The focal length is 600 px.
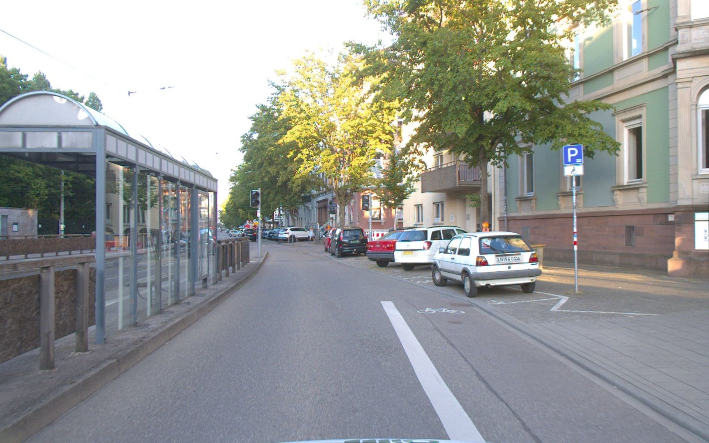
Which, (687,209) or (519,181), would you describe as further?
(519,181)

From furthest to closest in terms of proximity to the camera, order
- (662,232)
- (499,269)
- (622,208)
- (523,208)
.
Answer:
1. (523,208)
2. (622,208)
3. (662,232)
4. (499,269)

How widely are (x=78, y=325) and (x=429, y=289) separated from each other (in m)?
10.3

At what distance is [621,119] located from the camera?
19887 mm

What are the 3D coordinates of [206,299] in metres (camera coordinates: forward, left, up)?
(12.06, 3.12, -1.57)

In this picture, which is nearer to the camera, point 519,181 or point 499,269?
point 499,269

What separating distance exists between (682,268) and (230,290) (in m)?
11.7

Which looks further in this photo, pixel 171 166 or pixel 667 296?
pixel 667 296

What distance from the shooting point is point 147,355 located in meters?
7.28

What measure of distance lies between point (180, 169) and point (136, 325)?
3.49 meters

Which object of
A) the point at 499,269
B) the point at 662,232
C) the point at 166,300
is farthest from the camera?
the point at 662,232

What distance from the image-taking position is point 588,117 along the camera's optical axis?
70.9 ft

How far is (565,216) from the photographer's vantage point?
2285 cm

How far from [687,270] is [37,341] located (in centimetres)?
1549

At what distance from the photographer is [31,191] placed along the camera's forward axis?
51.5 meters

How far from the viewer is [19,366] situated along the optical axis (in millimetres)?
6126

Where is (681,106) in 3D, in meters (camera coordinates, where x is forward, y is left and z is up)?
(16.07, -8.66, 2.86)

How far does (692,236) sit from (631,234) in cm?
363

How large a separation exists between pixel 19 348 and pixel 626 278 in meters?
14.6

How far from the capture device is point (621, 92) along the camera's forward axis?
1983 cm

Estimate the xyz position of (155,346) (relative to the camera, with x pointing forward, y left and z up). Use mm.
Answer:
(7577, 2601, -1551)

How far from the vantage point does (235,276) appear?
58.6 ft

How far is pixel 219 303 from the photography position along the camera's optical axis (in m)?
12.3
